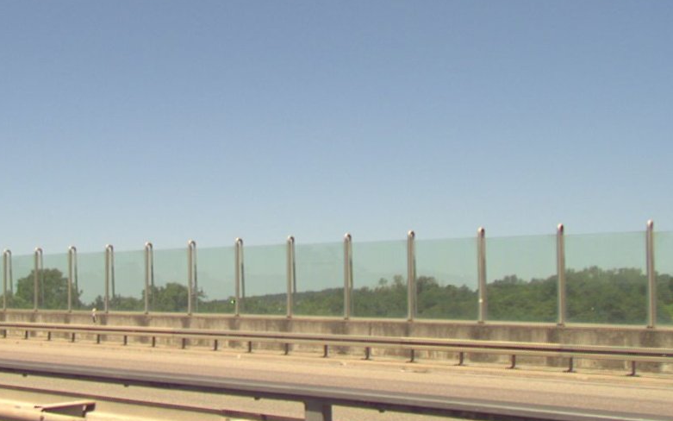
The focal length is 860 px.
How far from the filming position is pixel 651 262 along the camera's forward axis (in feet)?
73.7

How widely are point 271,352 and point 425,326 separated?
5.08m

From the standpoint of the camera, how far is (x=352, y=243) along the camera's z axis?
26.5 m

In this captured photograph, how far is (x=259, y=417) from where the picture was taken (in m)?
11.3

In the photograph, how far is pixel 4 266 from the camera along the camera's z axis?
111 feet

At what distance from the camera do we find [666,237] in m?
22.5

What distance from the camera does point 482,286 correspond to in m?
24.2

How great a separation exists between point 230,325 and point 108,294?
5781mm

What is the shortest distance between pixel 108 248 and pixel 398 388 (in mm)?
16930

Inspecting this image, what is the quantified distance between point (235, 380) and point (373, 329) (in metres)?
8.61

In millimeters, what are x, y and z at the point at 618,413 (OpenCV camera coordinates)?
(4141, 3004, 14080)

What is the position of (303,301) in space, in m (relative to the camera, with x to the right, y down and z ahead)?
(-1.04, 2.73, 27.03)

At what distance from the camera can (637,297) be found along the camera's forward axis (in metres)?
22.5

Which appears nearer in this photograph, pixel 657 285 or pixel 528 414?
pixel 528 414

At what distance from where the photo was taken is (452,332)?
963 inches

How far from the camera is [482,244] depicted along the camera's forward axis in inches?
960

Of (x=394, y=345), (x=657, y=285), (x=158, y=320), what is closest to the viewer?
(x=657, y=285)

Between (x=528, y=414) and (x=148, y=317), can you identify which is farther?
(x=148, y=317)

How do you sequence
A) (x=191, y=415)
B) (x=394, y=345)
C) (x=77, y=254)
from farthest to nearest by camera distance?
(x=77, y=254)
(x=394, y=345)
(x=191, y=415)

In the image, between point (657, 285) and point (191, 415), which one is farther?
point (657, 285)

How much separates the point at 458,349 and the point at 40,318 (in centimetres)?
1737

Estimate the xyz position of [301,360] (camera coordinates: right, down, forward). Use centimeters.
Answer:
(-103, 418, 2501)

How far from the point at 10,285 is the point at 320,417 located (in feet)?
85.5
